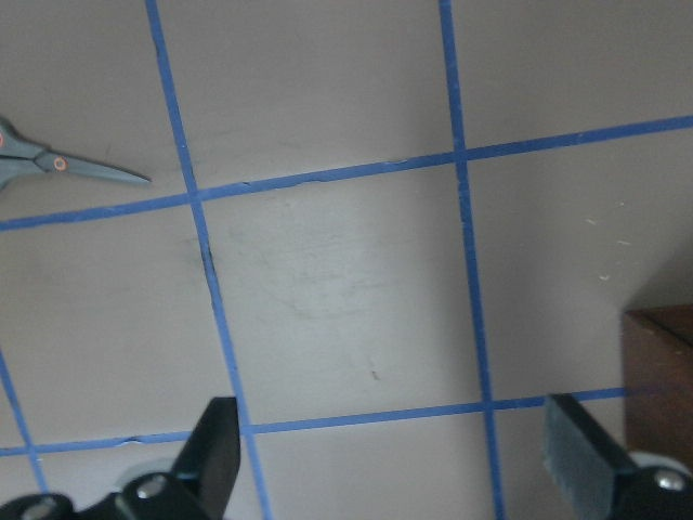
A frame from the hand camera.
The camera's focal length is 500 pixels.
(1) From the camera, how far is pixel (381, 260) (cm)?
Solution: 45.0
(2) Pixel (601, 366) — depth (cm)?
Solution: 45.2
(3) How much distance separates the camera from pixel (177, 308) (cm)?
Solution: 47.2
